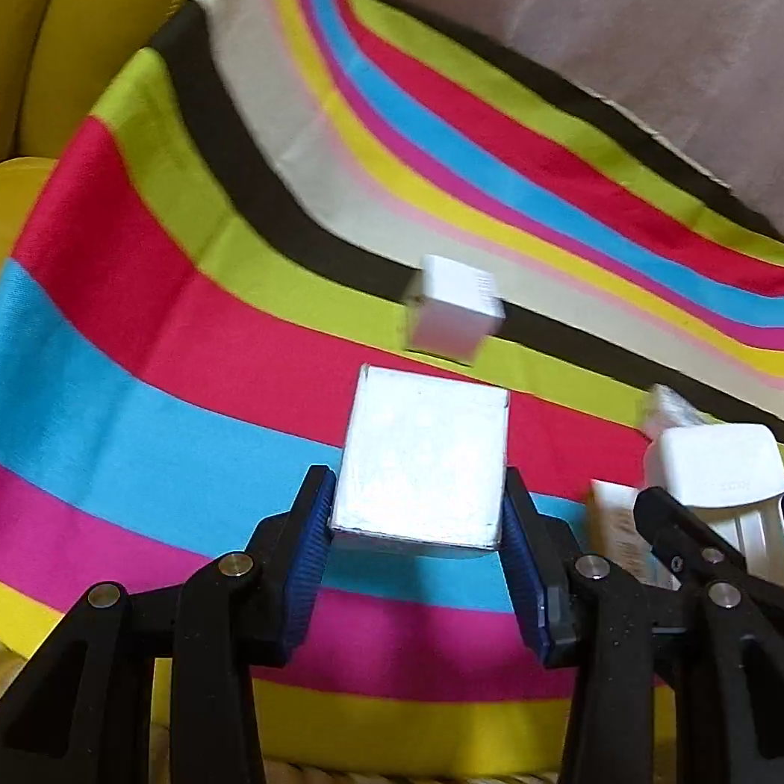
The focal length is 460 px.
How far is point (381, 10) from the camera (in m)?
0.415
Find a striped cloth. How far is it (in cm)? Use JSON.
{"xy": [136, 364], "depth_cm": 17.5}
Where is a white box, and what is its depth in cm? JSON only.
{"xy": [427, 468], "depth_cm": 10.5}
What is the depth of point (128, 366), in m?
0.171
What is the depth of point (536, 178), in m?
0.493
